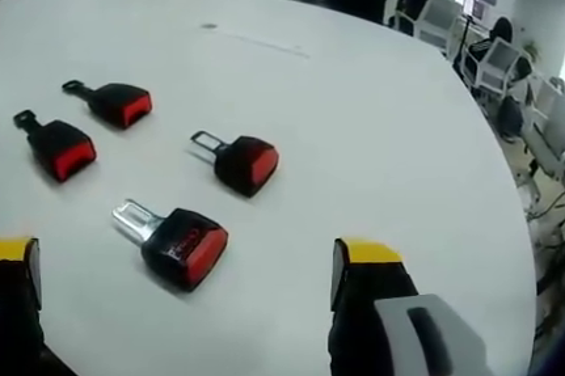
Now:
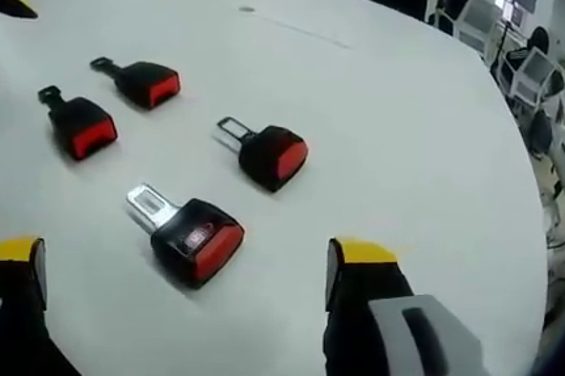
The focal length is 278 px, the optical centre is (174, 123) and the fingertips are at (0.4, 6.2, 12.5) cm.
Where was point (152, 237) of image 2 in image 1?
[142, 248]
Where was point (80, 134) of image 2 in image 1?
[61, 156]
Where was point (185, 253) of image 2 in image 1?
[176, 257]
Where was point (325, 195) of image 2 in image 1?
[300, 197]
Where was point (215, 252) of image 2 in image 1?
[203, 255]
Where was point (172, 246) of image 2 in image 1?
[162, 254]
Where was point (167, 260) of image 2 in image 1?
[158, 267]
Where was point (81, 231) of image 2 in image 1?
[71, 248]
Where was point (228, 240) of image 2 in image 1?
[214, 244]
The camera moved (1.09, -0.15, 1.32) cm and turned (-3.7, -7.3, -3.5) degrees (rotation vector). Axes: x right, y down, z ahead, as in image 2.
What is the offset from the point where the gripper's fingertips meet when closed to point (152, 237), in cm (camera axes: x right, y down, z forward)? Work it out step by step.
In image 1: (142, 248)
Lens distortion: too large to triangulate
Depth ≈ 17.6 cm
Right of the camera ≈ -1.5 cm
Down from the camera ≈ 7.7 cm
Offset = (right, down, depth) - fingertips = (-1.5, 7.7, 17.6) - (0.4, 6.2, 12.5) = (-1.9, 1.5, 5.1) cm
Would closing now pinch that exact spot? no
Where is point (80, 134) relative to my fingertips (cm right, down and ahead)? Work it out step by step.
In image 1: (61, 156)
Lens distortion: too large to triangulate
Depth ≈ 24.6 cm
Right of the camera ≈ -8.7 cm
Down from the camera ≈ 1.0 cm
Offset = (right, down, depth) - fingertips = (-8.7, 1.0, 24.6) - (0.4, 6.2, 12.5) = (-9.1, -5.2, 12.1) cm
Would closing now pinch that exact spot? no
